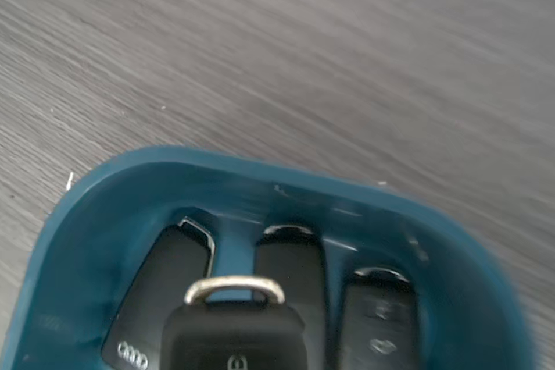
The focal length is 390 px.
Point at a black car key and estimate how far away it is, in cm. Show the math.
Location: (378, 341)
Edges: (338, 361), (419, 363)
Apparent size = √((419 − 338)² + (363 − 361)²) = 81 px
Physical size ≈ 3.2 cm
Depth = focal length × physical size / apparent size = 390 × 3.2 / 81 = 15.4 cm
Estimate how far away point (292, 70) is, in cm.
20.2
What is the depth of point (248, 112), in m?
0.20
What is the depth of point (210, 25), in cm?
21.3
